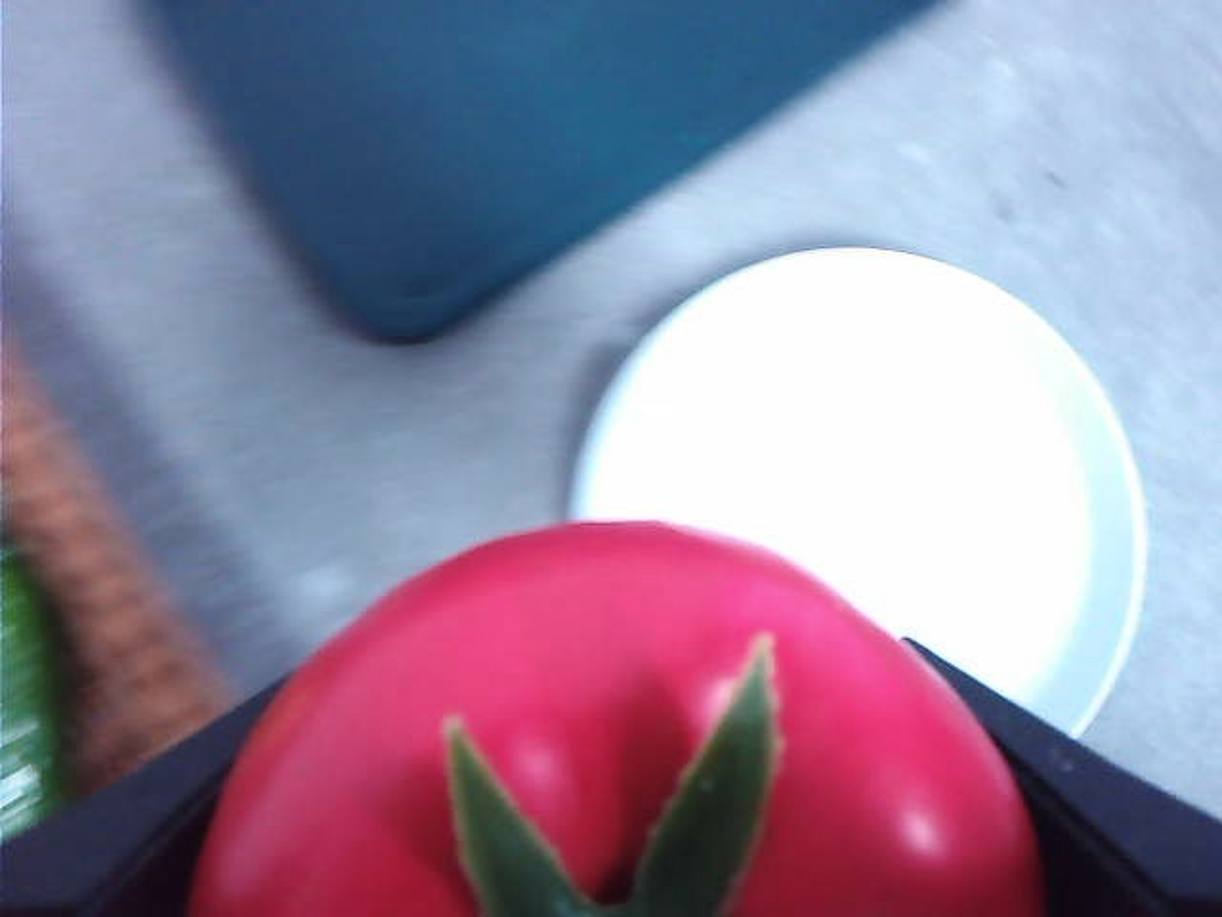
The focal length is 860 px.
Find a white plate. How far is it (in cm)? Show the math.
Pixel: (879, 459)
Edges: (646, 341), (1145, 558)
Span in the image = sqrt((1145 - 646)**2 + (558 - 341)**2) = 544 px
Physical span ~ 18.2 cm
Distance from the camera = focal length * physical span / span in the image = 860 * 18.2 / 544 = 28.8 cm
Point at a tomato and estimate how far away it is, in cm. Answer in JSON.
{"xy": [611, 734], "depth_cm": 7.5}
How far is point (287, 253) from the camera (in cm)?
29.2
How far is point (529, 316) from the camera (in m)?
0.297
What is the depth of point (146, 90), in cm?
29.3
